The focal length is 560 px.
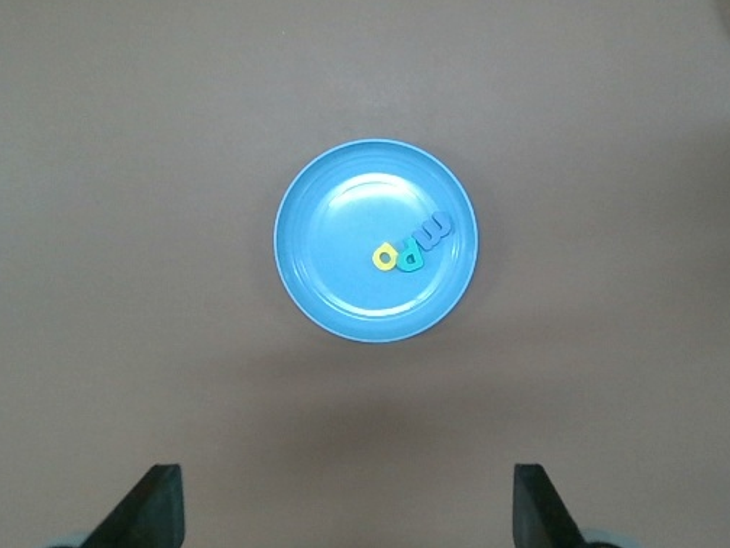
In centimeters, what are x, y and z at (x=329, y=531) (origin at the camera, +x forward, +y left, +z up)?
(60.9, 3.8, -27.7)

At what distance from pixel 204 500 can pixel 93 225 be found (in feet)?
1.023

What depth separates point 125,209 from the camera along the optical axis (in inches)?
22.61

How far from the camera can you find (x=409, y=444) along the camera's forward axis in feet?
1.951

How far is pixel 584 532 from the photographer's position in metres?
0.600

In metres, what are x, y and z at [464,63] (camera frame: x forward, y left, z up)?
(0.547, -0.098, 0.208)

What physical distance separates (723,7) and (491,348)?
16.14 inches

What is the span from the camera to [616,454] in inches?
23.22

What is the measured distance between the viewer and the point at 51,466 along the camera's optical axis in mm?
609

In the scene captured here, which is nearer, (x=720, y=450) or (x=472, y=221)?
(x=472, y=221)

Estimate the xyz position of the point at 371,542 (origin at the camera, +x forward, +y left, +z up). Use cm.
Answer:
(60.9, -0.7, -29.1)

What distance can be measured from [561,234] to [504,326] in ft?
0.364

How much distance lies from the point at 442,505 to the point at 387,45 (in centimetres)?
48.0

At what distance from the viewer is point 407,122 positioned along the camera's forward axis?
21.87 inches

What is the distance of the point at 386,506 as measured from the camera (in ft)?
1.981

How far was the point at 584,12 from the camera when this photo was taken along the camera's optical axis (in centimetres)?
53.8

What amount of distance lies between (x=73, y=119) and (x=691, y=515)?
0.769 metres

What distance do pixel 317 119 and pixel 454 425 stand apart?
34.5cm

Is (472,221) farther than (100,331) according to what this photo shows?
No

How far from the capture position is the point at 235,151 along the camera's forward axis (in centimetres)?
56.4

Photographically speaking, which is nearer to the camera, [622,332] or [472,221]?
[472,221]
